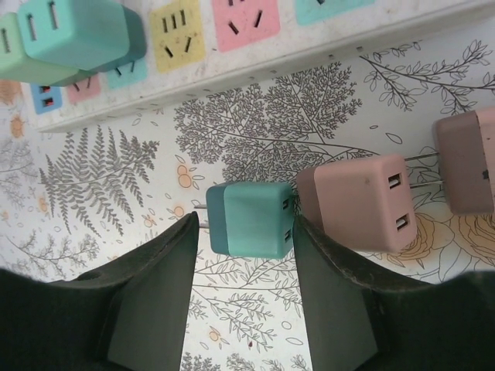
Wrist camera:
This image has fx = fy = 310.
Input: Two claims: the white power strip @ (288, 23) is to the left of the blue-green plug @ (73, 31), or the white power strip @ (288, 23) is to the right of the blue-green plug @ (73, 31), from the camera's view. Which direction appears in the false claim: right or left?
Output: Left.
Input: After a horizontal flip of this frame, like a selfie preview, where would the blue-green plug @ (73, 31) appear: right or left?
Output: Right.
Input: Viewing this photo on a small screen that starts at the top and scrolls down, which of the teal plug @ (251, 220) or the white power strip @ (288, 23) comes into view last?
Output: The teal plug.
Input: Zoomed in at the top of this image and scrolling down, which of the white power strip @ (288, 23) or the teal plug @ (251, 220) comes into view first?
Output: The white power strip.
